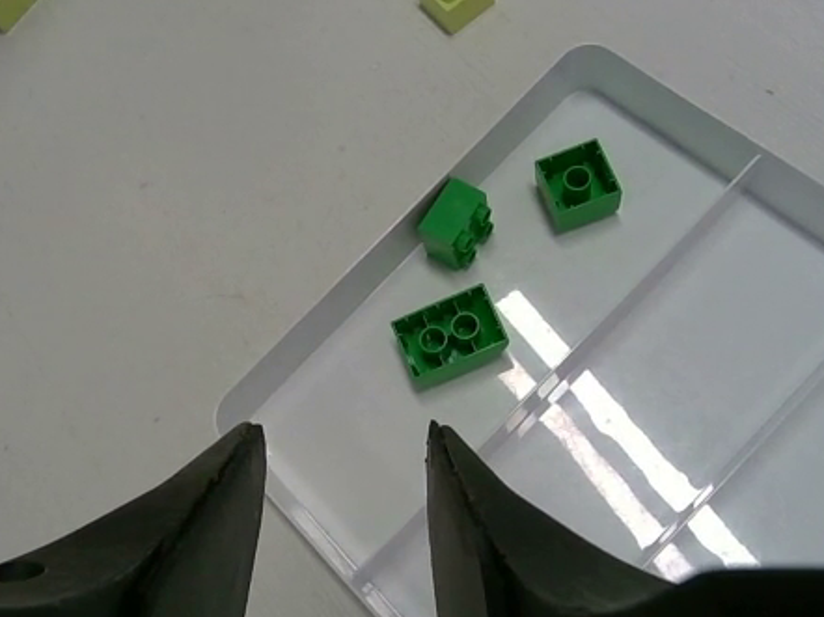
(1) What's the distance from my viewpoint to the shallow white plastic tray? Reply in plain English.
Solution: Roughly 0.328 m.
(2) What's the distance from my viewpoint to the dark green rectangular plastic brick at <452, 336>? Reply in plain English.
Solution: Roughly 0.340 m.
(3) What's the distance from my viewpoint to the dark green lego at <575, 178>? Reply in plain English.
Solution: Roughly 0.355 m.
(4) How wide does the hand have to open to take the dark green rectangular plastic brick at <452, 336>? Reply in plain English.
Solution: 0.048 m, roughly.
